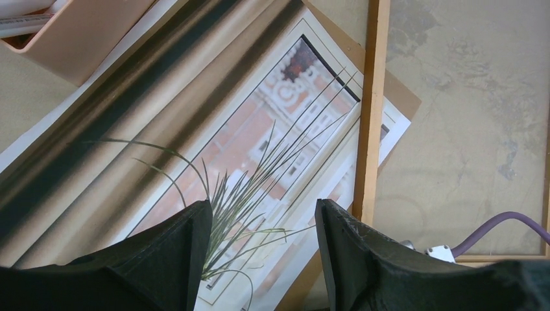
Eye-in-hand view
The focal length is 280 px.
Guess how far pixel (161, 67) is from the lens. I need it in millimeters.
~271 millimeters

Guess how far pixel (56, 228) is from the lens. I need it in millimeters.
~247 millimeters

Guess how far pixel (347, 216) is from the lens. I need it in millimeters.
~116 millimeters

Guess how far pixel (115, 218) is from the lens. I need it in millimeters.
~260 millimeters

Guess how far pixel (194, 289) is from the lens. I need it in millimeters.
~121 millimeters

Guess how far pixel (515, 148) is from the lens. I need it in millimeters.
~393 millimeters

